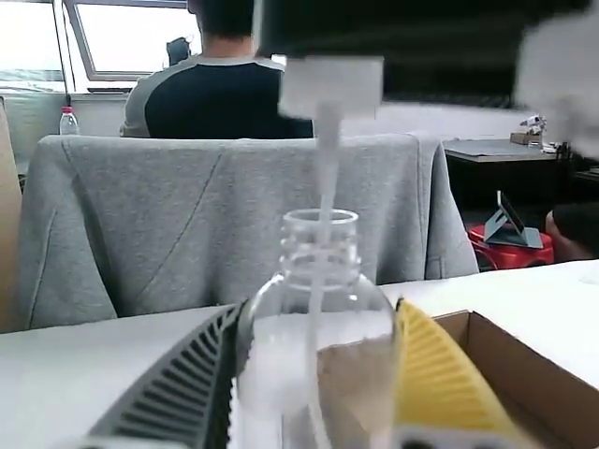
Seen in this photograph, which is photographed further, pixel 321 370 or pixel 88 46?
pixel 88 46

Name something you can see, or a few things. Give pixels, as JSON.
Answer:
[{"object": "clear bottle", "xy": [313, 361]}]

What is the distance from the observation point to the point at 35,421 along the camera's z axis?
339 millimetres

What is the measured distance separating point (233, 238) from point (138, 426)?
1.334 ft

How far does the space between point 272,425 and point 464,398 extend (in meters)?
0.05

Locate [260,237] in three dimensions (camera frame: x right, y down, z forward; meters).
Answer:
(-0.046, 0.013, 0.485)

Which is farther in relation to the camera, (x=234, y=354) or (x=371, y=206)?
(x=371, y=206)

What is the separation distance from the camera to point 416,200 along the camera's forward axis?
52.5 cm

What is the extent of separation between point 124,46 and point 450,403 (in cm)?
215.4

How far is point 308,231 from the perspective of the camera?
10.1 centimetres

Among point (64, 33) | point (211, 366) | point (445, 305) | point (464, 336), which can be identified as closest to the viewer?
point (211, 366)

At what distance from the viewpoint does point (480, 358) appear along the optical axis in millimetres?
373

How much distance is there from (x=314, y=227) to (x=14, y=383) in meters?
0.42

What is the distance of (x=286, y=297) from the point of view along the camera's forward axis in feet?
0.34

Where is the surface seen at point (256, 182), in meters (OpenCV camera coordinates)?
(-0.048, -0.048, 0.463)

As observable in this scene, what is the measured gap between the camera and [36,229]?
451mm

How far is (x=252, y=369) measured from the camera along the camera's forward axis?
105mm

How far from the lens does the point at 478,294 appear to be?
51.9 cm
